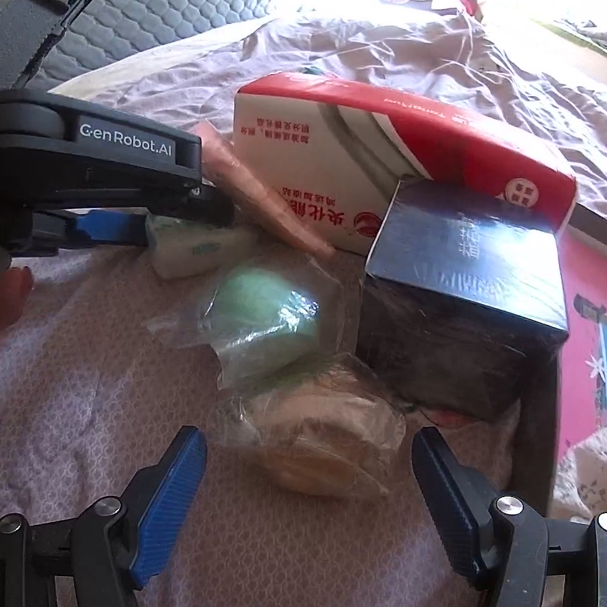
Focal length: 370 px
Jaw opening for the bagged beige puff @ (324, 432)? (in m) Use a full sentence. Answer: The estimated width of the bagged beige puff @ (324, 432) is 0.051 m.
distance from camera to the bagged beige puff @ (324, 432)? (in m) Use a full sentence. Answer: The bagged beige puff @ (324, 432) has a depth from the camera of 0.115 m.
